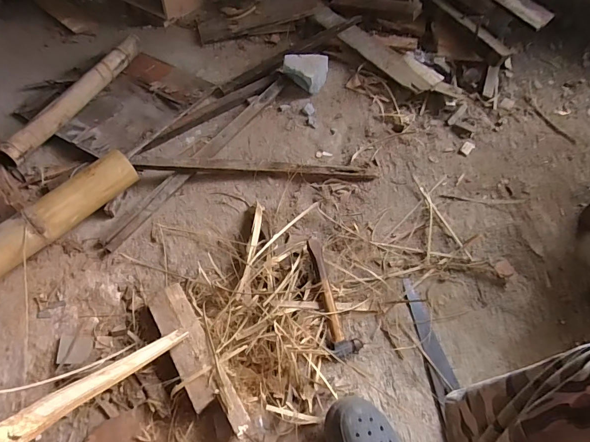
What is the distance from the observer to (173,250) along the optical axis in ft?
2.687

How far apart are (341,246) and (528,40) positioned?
3.147 ft

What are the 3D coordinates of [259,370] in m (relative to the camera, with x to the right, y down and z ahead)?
(-0.073, 0.296, 0.714)

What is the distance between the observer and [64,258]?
77.8cm

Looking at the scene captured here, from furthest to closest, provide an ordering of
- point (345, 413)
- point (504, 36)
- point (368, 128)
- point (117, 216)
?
point (504, 36), point (368, 128), point (117, 216), point (345, 413)

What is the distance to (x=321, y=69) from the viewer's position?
1084mm

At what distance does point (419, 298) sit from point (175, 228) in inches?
22.87

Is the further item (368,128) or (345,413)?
(368,128)

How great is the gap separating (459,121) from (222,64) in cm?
74.3

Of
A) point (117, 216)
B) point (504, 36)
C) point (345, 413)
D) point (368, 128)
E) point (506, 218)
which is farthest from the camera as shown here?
point (504, 36)

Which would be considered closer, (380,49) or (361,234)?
(361,234)

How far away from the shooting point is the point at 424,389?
74.6 cm

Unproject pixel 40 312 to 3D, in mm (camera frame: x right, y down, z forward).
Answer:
(-535, 192, 711)

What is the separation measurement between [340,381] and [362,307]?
0.525 ft

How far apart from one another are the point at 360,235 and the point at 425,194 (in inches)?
8.42

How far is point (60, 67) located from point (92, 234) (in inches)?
29.12

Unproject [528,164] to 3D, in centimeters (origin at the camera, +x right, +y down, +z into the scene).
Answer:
(61.1, -14.9, 103.6)

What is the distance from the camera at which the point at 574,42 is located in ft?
4.096

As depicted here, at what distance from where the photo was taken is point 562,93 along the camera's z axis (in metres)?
1.173

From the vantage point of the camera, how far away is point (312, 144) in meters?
1.012

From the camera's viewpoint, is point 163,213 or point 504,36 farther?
point 504,36

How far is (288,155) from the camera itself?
97.6 centimetres

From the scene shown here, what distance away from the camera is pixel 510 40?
126.7cm
